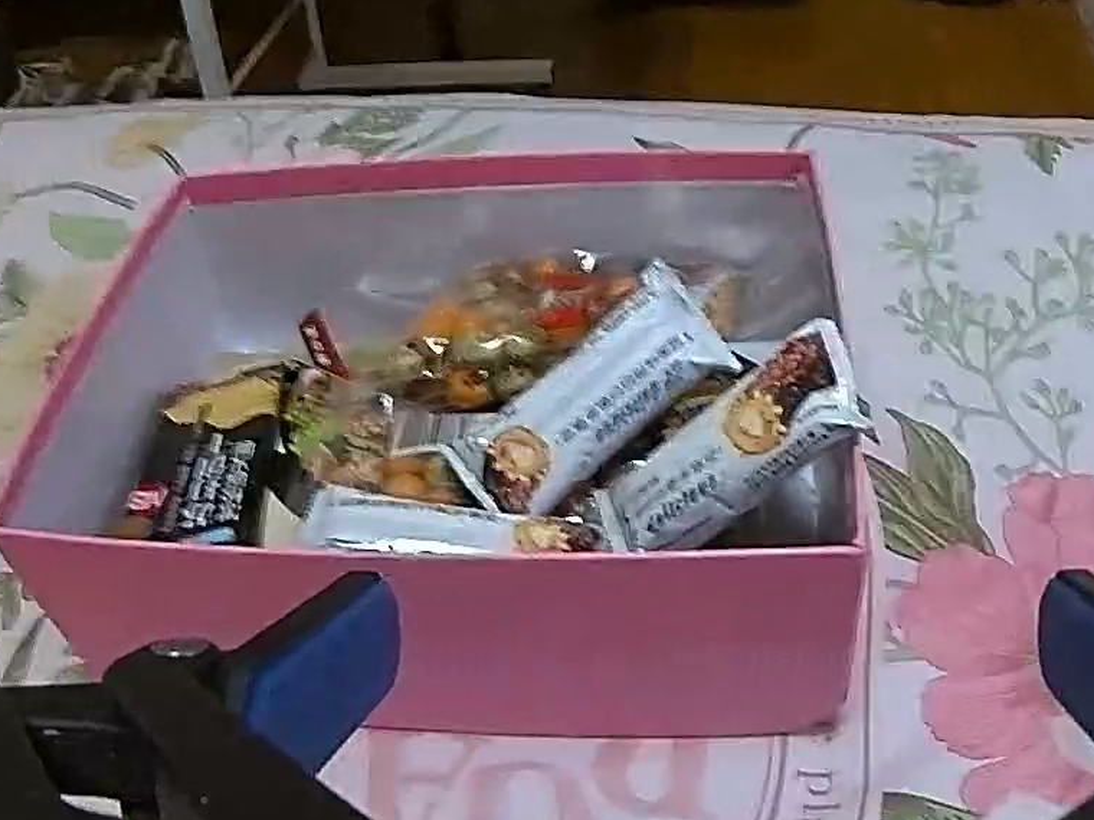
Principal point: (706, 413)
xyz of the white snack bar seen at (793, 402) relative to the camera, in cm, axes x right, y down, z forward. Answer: (2.7, 2.0, 32.0)
